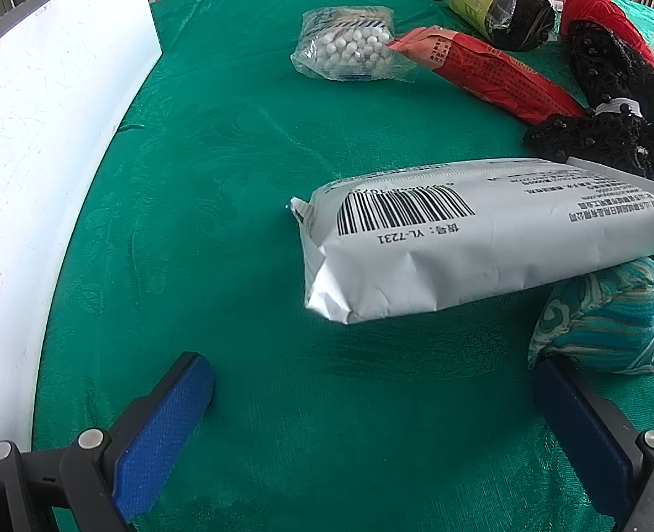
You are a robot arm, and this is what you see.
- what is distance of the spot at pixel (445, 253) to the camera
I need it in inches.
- roughly 3.1 in
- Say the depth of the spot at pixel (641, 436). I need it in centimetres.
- roughly 5.7 cm
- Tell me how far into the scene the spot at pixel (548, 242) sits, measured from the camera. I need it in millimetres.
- roughly 77 mm
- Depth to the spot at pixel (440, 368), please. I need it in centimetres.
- roughly 11.6 cm
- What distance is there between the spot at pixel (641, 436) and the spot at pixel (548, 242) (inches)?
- roughly 2.1 in
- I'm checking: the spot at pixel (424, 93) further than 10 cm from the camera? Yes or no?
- yes
